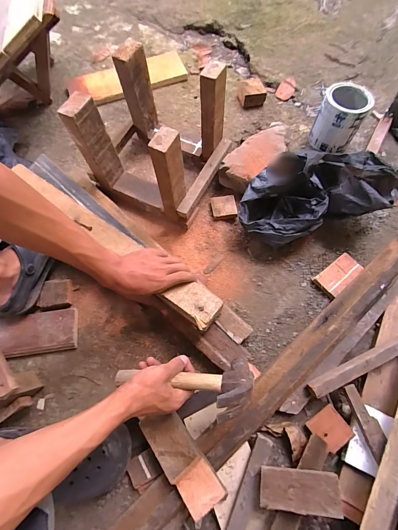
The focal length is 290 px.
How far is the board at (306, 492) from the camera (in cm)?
43.8
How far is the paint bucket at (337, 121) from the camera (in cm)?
73.2
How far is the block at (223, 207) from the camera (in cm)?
70.8
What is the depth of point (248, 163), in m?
0.683
